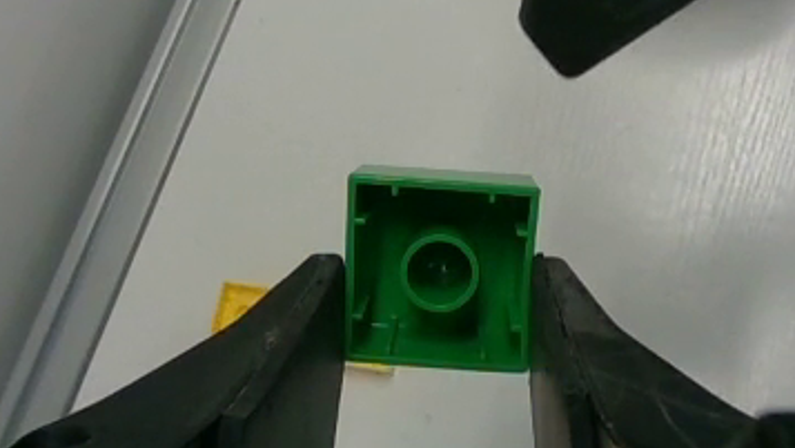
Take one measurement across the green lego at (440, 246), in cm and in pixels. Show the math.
True size ≈ 3.2 cm
Endpoints: (433, 364), (445, 173)
Size in pixels = √((445 - 433)² + (364 - 173)²) = 191 px
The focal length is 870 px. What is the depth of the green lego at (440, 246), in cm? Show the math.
Distance from the camera = focal length × true size / size in pixels = 870 × 3.2 / 191 = 14.6 cm
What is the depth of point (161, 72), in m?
0.522
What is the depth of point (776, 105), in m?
0.424
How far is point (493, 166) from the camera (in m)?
0.444
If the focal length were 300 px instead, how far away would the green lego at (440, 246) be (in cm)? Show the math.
Distance from the camera = focal length × true size / size in pixels = 300 × 3.2 / 191 = 5.0 cm
